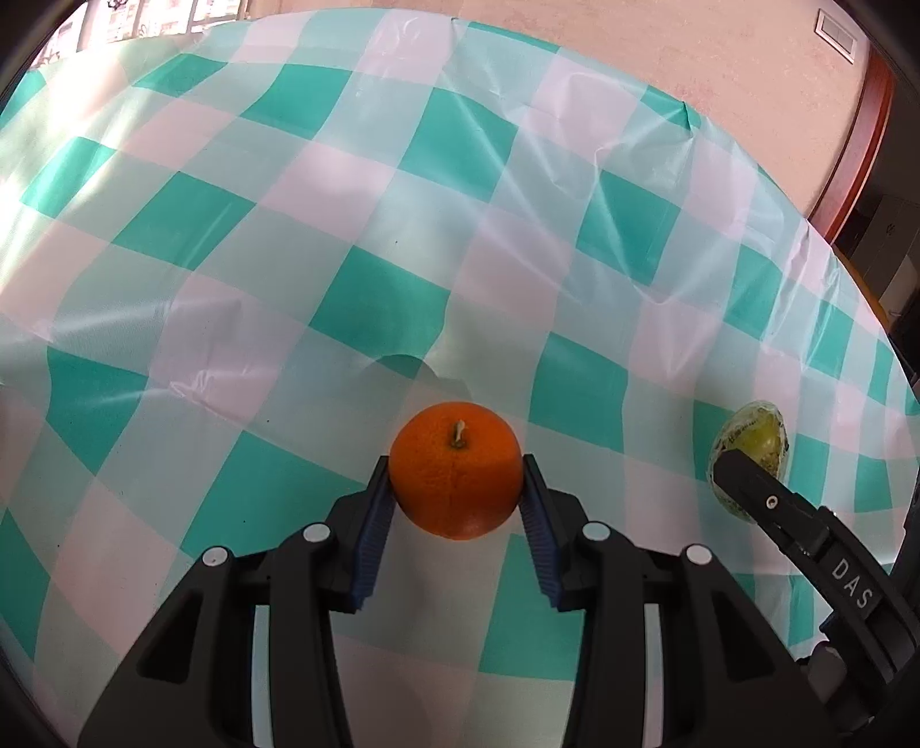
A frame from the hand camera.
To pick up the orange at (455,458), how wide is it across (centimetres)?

4 centimetres.

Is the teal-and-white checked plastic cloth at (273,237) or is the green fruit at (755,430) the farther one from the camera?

The teal-and-white checked plastic cloth.

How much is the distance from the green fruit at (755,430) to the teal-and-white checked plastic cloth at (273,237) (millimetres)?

234 millimetres.

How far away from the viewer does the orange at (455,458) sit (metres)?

0.10 metres.

